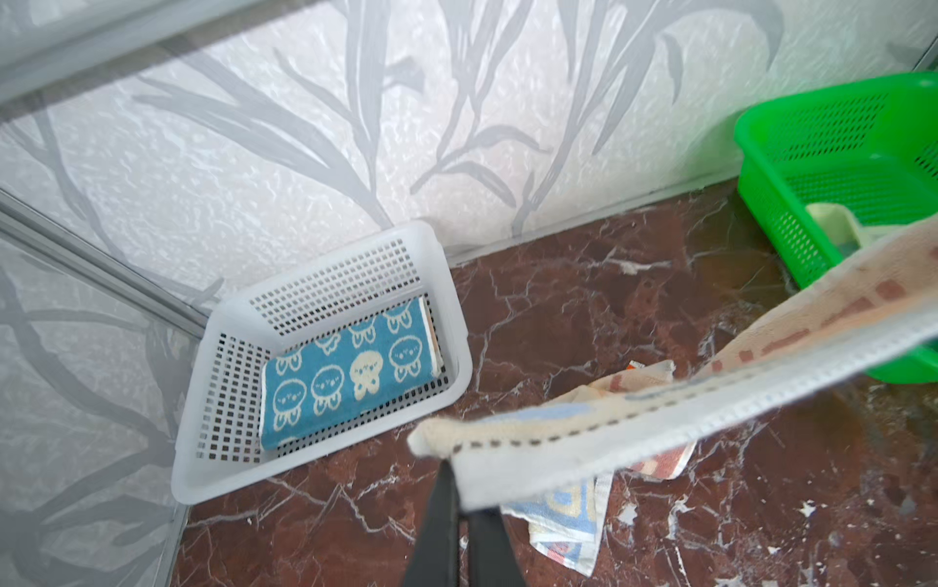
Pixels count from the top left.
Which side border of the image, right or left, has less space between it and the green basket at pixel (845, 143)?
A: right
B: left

A

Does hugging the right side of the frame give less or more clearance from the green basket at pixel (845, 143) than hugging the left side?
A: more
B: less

B

